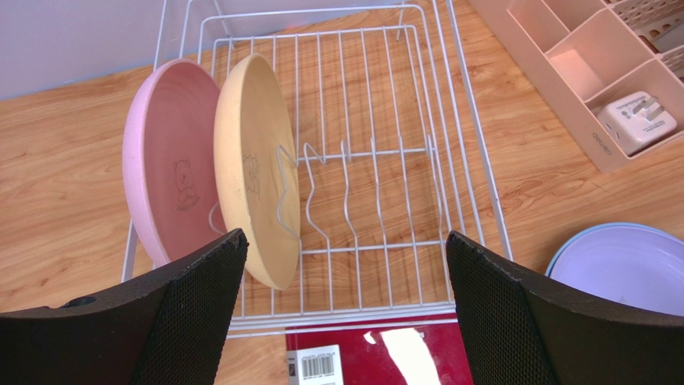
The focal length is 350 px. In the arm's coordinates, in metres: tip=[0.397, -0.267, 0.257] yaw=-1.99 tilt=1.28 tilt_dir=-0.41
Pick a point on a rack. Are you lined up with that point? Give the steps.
Rack: at (385, 200)
Where the gripper would land, going straight down: (348, 302)
Error right in the image ≈ 0.044 m
Error up in the image ≈ 0.116 m
Image right, in the arm's axes = (cos(yaw), sin(yaw)) = (cos(-1.99), sin(-1.99)) = (-0.407, -0.913)
Image up, in the arm's axes = (-sin(yaw), cos(yaw)) = (0.913, -0.407)
Move = error right × image right + error up × image up = 0.044 × (-0.407, -0.913) + 0.116 × (0.913, -0.407) = (0.088, -0.087) m
Target = tip + move = (0.397, -0.267) + (0.088, -0.087) = (0.485, -0.354) m
Length of the move = √(0.088² + (-0.087)²) = 0.124 m
Lined up (within 0.02 m)? 0.124 ≥ 0.02, so no
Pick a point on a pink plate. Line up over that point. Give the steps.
Pink plate: at (164, 169)
Where the gripper would land, going straight down: (348, 302)
Error right in the image ≈ -0.144 m
Error up in the image ≈ 0.083 m
Image right, in the arm's axes = (cos(yaw), sin(yaw)) = (cos(-1.99), sin(-1.99)) = (-0.407, -0.913)
Image up, in the arm's axes = (-sin(yaw), cos(yaw)) = (0.913, -0.407)
Move = error right × image right + error up × image up = -0.144 × (-0.407, -0.913) + 0.083 × (0.913, -0.407) = (0.134, 0.098) m
Target = tip + move = (0.397, -0.267) + (0.134, 0.098) = (0.531, -0.169) m
Length of the move = √(0.134² + 0.098²) = 0.166 m
Lined up already (within 0.02 m)? 0.166 ≥ 0.02, so no
